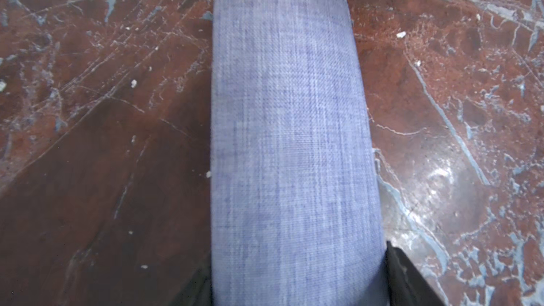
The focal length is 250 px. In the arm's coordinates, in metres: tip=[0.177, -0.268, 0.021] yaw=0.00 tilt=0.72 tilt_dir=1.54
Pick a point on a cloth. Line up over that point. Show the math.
Cloth: pixel (300, 274)
Going straight down, the gripper lands at: (308, 261)
Error right in the image ≈ -0.003 m
Error up in the image ≈ 0.003 m
Image right, in the arm's axes = (cos(yaw), sin(yaw)) = (cos(0.00), sin(0.00)) = (1.000, 0.000)
Image up, in the arm's axes = (-sin(yaw), cos(yaw)) = (0.000, 1.000)
Move = error right × image right + error up × image up = -0.003 × (1.000, 0.000) + 0.003 × (0.000, 1.000) = (-0.003, 0.003) m
Goal = tip + move = (0.177, -0.268) + (-0.003, 0.003) = (0.174, -0.265) m
Length of the move = √((-0.003)² + 0.003²) = 0.004 m
Lined up already (within 0.02 m)? 0.004 < 0.02, so yes
